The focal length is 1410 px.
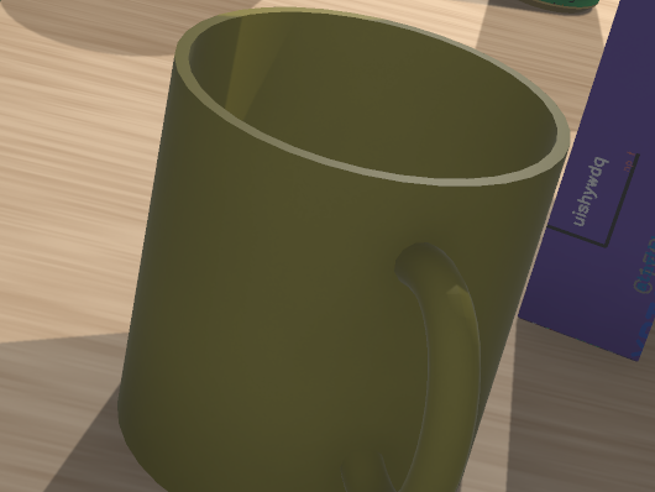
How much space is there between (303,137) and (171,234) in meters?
0.069

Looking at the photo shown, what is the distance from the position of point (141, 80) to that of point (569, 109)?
179 millimetres

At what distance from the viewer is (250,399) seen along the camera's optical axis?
0.303 meters

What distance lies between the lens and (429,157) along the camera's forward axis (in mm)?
359

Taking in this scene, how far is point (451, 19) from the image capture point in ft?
2.118

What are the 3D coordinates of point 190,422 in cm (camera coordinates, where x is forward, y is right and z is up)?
(31.3, -3.0, -3.9)

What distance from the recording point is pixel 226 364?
11.87 inches

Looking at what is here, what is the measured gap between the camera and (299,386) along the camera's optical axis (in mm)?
298

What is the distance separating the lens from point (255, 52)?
34.2 centimetres

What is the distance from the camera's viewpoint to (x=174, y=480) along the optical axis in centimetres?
32.2

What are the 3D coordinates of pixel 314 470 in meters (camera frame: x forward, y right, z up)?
(0.309, -0.003, -0.049)

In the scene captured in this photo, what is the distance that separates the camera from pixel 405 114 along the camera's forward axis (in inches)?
14.08

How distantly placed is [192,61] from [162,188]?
31mm

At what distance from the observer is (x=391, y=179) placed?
27.3 centimetres

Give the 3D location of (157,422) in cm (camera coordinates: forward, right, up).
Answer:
(32.2, -3.9, -4.0)
